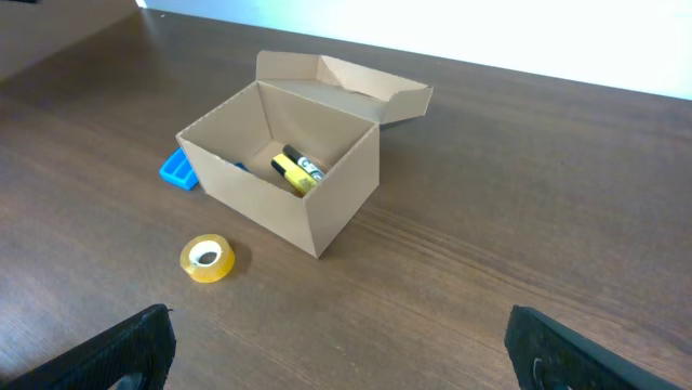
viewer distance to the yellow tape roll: 406 mm.
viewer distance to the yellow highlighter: 482 mm.
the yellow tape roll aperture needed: 52 mm.
